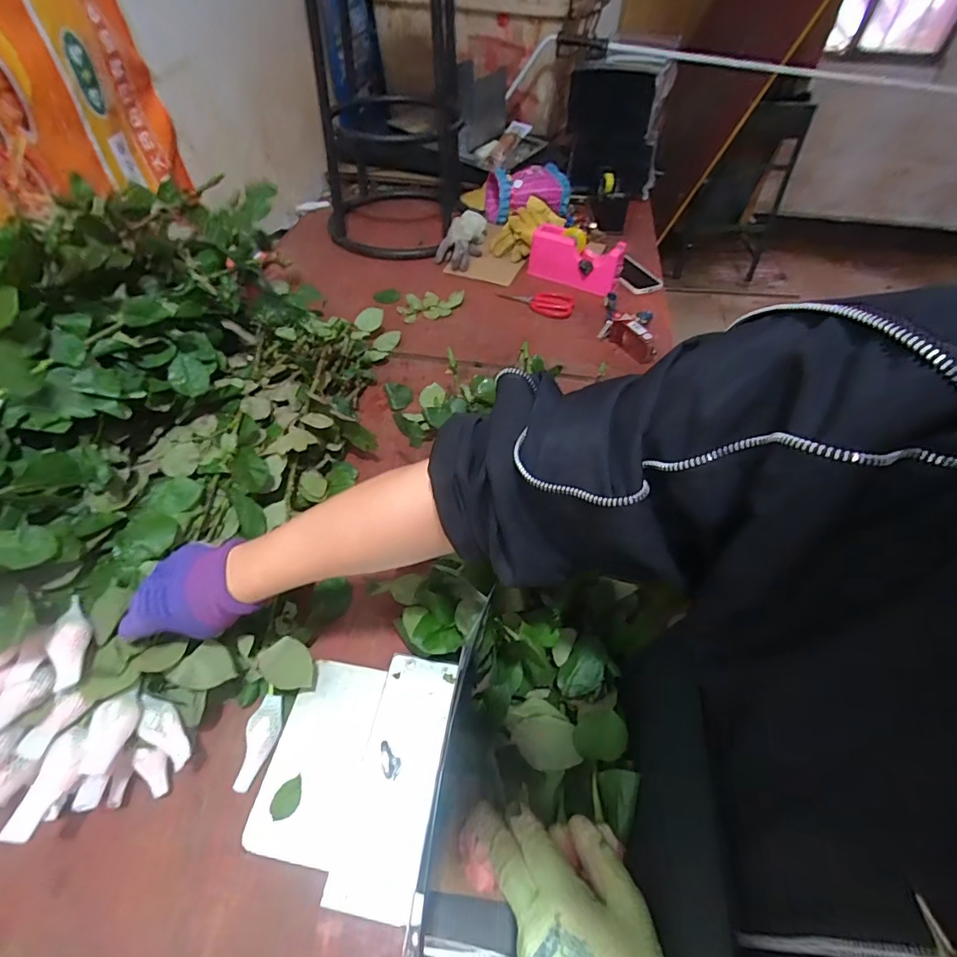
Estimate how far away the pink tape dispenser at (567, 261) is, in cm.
106.2
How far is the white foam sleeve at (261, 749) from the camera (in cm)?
49.2
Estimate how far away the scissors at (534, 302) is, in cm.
103.8
